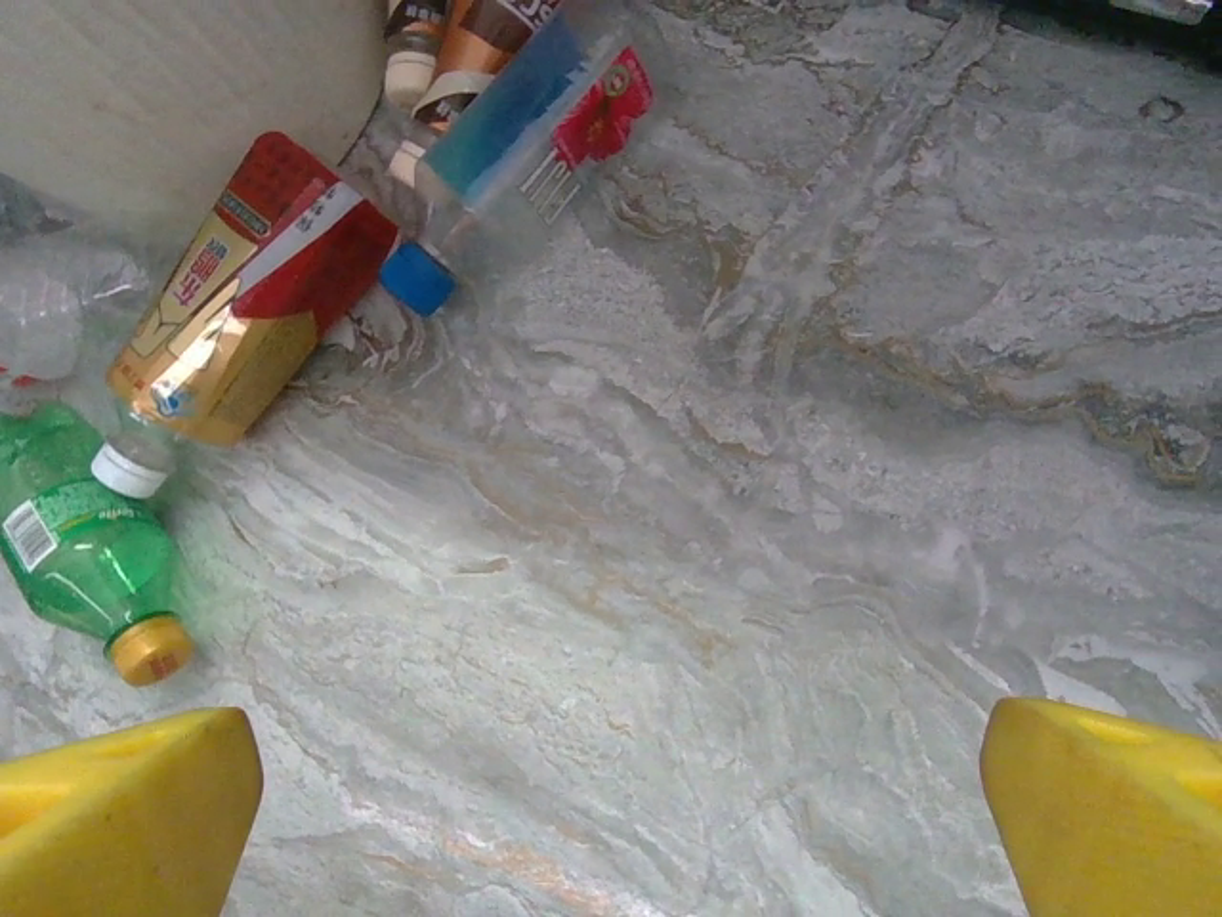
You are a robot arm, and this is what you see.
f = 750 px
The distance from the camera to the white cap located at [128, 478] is 34.8 cm.
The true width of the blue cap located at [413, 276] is 3.0 cm.
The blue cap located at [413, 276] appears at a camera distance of 33.0 cm.
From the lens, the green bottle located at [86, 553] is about 33.1 cm away.
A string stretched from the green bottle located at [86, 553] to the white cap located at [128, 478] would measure 3.8 cm.
